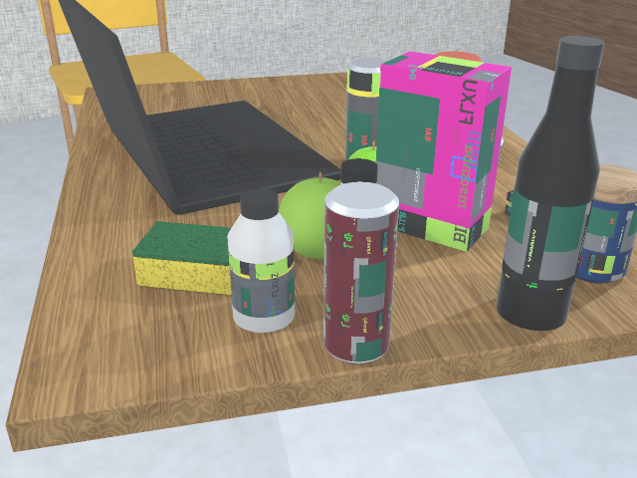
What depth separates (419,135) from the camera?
657 mm

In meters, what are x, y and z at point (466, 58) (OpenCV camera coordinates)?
(0.206, -0.252, 0.955)

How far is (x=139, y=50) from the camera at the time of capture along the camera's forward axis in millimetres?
3303

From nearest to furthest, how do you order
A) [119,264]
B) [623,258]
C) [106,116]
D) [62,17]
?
[623,258]
[119,264]
[106,116]
[62,17]

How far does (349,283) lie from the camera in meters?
0.492

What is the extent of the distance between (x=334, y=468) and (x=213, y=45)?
101.85 inches

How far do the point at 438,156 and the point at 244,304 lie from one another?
24.1 centimetres

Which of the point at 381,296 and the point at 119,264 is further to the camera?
the point at 119,264

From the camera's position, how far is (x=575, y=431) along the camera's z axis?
1.480 m

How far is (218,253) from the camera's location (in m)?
0.604

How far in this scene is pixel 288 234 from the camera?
1.778 ft

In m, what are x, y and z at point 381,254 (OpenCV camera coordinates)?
(0.045, 0.011, 0.483)

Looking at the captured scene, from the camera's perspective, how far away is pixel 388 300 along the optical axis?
51.1 centimetres

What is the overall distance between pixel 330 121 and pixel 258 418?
30.32 inches

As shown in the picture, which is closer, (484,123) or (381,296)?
(381,296)

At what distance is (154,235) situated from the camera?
2.074 feet

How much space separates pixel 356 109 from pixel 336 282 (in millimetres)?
358
